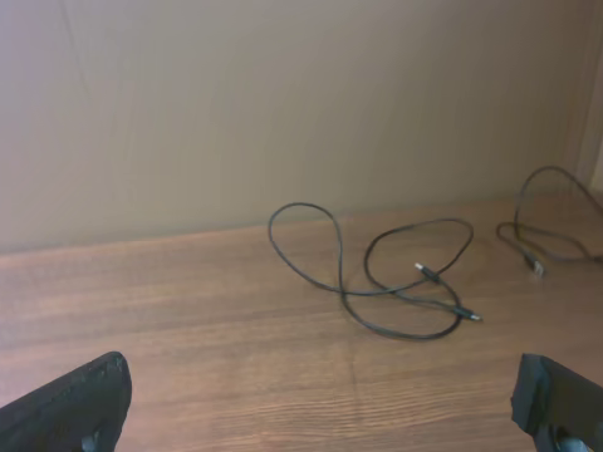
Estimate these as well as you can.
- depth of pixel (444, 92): 58.4 cm
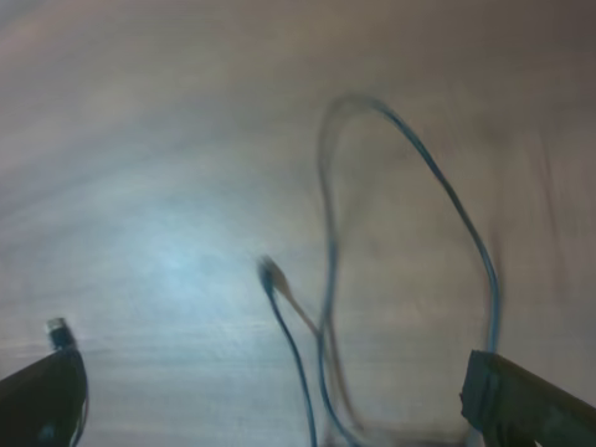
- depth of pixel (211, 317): 29.5 cm
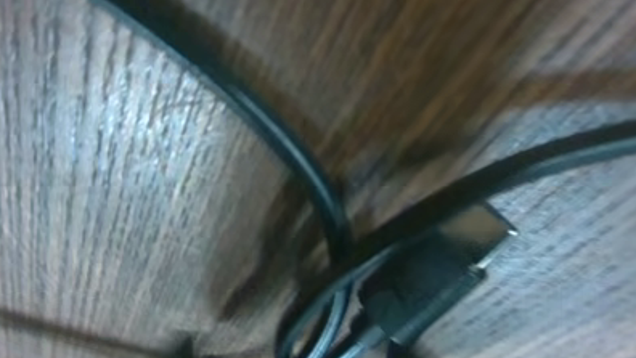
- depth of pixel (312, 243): 7.9 cm
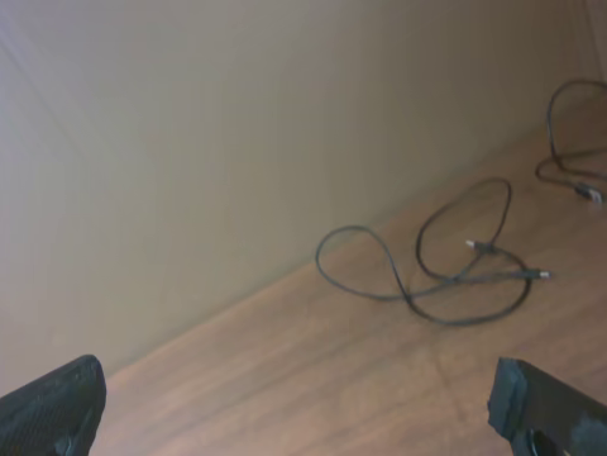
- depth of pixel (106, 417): 59.3 cm
